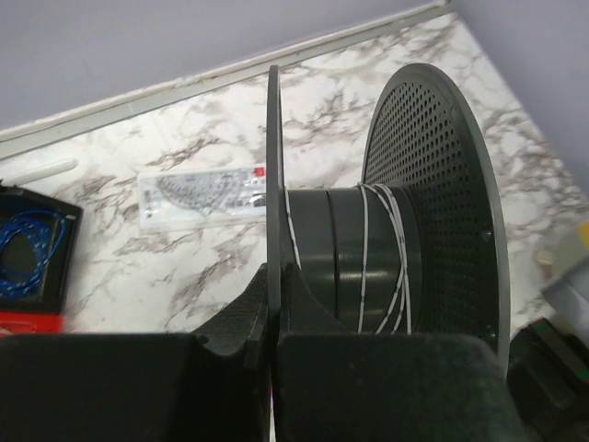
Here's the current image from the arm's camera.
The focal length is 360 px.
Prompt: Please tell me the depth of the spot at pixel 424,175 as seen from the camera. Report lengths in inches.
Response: Approximately 6.6 inches.

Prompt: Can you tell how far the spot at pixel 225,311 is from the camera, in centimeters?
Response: Approximately 9.2 centimeters.

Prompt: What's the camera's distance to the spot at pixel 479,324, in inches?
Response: Approximately 5.0 inches.

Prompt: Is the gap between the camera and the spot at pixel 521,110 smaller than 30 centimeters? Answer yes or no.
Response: No.

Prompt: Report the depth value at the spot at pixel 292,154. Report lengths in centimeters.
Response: Approximately 52.1 centimeters.

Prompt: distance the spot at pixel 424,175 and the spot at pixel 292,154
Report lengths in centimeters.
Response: Approximately 36.8 centimeters.

